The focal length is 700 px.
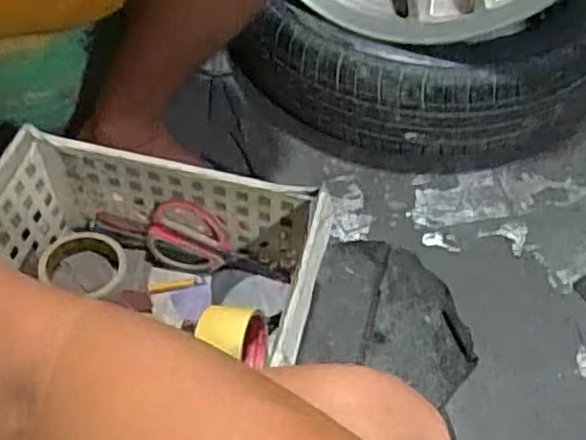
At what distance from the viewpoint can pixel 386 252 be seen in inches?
31.69

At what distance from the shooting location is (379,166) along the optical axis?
90.5 cm

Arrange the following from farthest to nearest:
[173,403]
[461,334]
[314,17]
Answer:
1. [314,17]
2. [461,334]
3. [173,403]

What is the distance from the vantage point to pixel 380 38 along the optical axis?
2.621ft

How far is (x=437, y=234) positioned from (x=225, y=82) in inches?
14.66

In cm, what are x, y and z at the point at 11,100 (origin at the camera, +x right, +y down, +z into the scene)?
(-36.6, -15.5, 91.8)

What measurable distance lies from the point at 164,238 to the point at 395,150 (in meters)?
0.310

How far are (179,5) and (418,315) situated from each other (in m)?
0.408

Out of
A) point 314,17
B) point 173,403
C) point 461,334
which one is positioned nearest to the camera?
point 173,403

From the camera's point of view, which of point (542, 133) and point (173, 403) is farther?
point (542, 133)

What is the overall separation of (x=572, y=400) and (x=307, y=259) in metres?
0.317

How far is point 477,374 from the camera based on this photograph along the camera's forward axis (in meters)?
0.728

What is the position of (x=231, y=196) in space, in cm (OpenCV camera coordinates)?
(-6.4, -2.5, 72.5)

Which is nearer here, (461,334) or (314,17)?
(461,334)

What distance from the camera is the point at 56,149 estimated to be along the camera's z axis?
2.417 ft

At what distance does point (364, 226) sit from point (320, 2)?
272 millimetres

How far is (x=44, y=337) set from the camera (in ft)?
0.819

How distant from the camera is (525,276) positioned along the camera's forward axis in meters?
0.793

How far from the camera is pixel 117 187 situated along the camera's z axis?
768mm

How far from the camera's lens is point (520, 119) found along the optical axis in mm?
826

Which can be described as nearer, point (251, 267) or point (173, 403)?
point (173, 403)

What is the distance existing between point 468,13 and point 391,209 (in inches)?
9.55

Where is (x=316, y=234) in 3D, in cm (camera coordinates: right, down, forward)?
(2.2, 1.3, 65.3)
